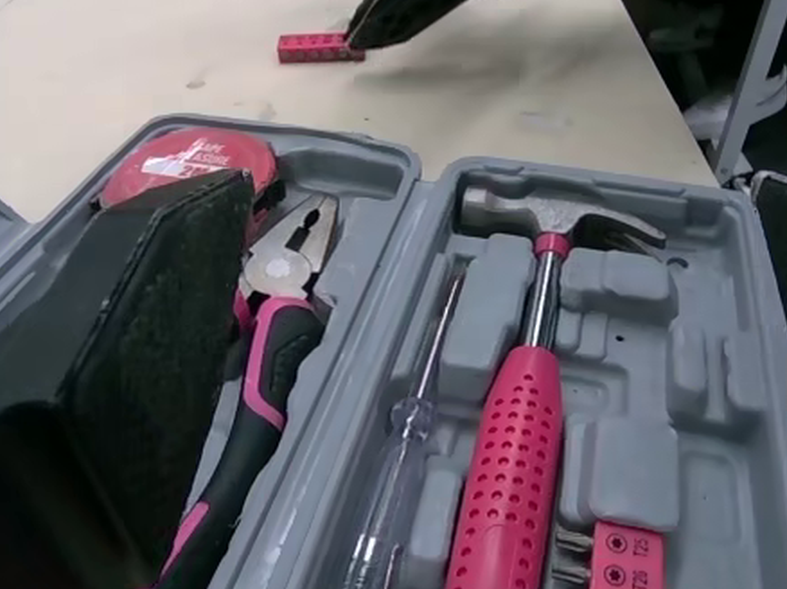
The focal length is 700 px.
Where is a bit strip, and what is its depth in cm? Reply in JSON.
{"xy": [611, 573], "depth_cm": 15.5}
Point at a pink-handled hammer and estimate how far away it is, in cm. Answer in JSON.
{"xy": [516, 474], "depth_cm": 17.0}
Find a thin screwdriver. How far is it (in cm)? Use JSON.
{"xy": [406, 455], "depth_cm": 18.5}
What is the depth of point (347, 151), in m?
0.271
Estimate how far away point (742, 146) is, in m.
1.450
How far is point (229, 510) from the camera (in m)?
0.161
